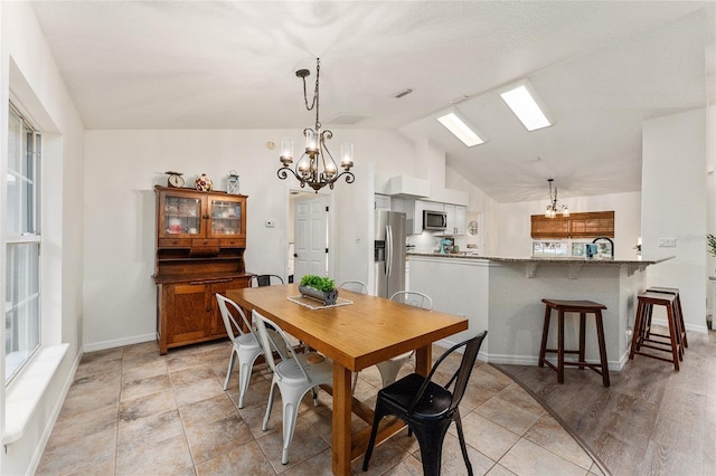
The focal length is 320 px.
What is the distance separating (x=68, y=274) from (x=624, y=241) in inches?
360

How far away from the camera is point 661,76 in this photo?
3.51 meters

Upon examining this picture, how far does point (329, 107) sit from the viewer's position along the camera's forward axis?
3.81m

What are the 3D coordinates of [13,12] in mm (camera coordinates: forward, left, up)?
(1388, 1514, 992)

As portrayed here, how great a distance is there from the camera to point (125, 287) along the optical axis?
142 inches

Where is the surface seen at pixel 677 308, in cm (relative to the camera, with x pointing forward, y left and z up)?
(357, -362, -81)

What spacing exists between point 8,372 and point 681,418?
420 cm

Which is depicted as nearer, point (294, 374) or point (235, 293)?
point (294, 374)

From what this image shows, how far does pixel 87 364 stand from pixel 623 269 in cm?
519

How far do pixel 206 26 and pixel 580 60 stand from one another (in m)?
3.67

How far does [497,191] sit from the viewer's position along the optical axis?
7.52 metres

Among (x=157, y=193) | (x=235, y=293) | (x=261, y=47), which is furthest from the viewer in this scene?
(x=157, y=193)

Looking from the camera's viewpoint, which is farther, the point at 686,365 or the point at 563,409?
the point at 686,365

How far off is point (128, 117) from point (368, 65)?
8.07ft

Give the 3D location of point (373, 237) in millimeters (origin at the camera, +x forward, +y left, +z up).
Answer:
(4777, -229, 8)

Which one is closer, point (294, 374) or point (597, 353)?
point (294, 374)

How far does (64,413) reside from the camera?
7.27ft

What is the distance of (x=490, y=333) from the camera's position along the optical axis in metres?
3.24

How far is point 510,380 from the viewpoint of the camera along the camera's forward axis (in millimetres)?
2793

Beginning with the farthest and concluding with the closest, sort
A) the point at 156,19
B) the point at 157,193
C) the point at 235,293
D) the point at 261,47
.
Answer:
the point at 157,193
the point at 235,293
the point at 261,47
the point at 156,19

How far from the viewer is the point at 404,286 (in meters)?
5.24

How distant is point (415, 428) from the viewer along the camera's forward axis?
4.90 feet

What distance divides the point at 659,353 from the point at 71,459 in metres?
5.20
